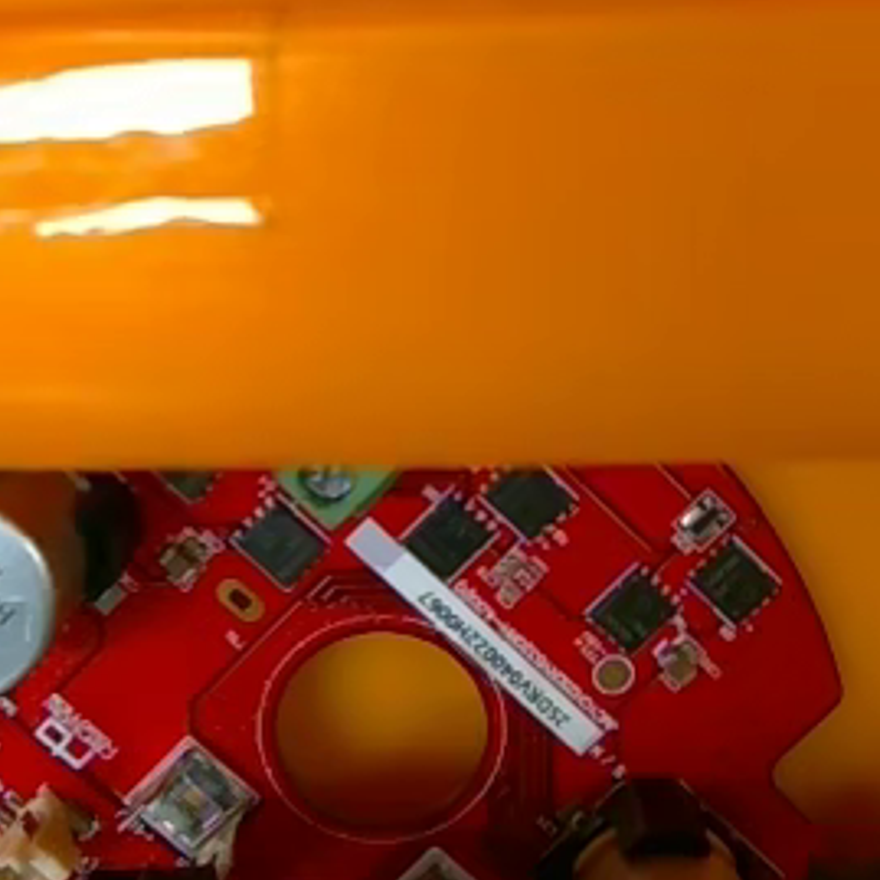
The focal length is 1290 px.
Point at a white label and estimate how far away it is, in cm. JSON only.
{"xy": [440, 606], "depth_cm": 10.7}
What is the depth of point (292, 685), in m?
0.113
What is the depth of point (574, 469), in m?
0.105
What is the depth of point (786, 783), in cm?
11.5
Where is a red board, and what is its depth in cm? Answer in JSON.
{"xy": [119, 695], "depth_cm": 10.7}
